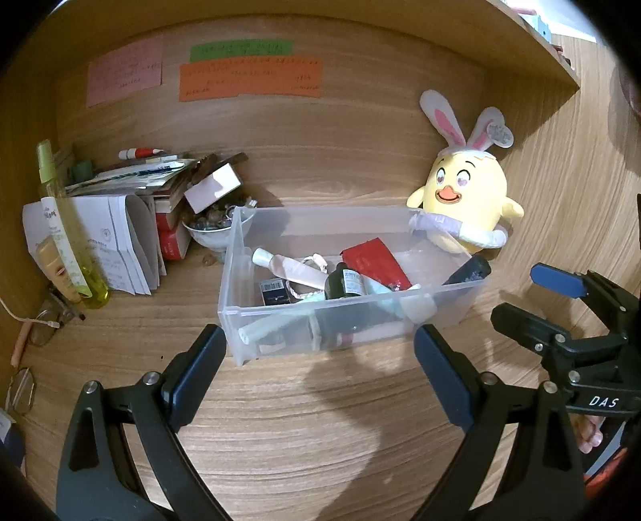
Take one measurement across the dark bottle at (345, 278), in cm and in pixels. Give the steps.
Real span ≈ 3.5 cm
Opposite edges: (325, 281), (362, 277)
Span in the image = √((362 - 325)² + (281 - 277)²) = 37 px
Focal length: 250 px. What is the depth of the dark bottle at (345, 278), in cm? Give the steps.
Distance = focal length · real span / span in the image = 250 · 3.5 / 37 = 23.6 cm
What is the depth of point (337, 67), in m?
0.282
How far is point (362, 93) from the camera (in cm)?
31.5
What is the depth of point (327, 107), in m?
0.321
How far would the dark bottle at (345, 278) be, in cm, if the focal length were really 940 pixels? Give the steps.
Distance = focal length · real span / span in the image = 940 · 3.5 / 37 = 88.9 cm
